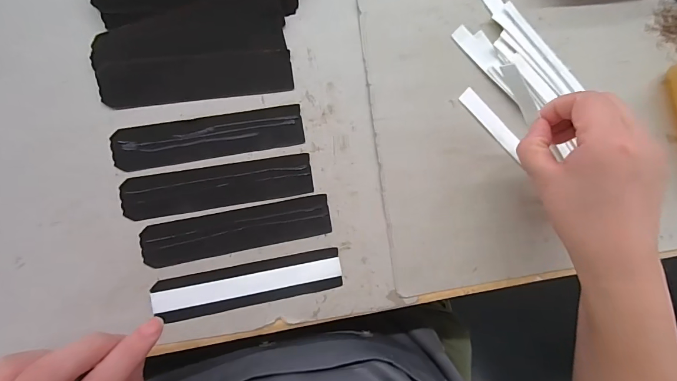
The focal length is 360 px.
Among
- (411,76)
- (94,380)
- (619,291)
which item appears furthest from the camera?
(411,76)

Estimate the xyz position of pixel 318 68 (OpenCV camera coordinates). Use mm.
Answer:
(-16, -100, 299)

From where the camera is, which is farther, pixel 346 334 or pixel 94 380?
pixel 346 334

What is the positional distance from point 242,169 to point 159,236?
0.258 feet

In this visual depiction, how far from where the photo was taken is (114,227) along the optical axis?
263 mm

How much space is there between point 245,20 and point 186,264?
0.194 metres

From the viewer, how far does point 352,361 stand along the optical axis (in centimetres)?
28.2

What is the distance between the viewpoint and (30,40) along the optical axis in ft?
0.848

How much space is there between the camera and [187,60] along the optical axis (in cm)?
27.9

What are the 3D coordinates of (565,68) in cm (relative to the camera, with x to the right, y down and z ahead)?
(20.4, -11.0, 33.1)

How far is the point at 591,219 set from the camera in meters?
0.235

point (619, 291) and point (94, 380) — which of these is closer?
point (94, 380)

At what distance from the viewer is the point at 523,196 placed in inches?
12.36

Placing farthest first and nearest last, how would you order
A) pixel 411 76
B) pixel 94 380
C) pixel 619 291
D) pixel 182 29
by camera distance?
pixel 411 76
pixel 182 29
pixel 619 291
pixel 94 380

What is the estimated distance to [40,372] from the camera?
0.591ft

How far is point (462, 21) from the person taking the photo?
0.320m

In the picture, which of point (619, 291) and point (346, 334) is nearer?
point (619, 291)

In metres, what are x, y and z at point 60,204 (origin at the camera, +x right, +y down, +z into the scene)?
(-0.196, 0.010, 0.255)

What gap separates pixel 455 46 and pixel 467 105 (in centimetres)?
5.2

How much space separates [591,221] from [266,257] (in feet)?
0.738

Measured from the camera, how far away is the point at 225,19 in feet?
0.925

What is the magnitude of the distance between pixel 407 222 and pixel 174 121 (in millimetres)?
199

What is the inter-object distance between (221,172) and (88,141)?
0.094 metres
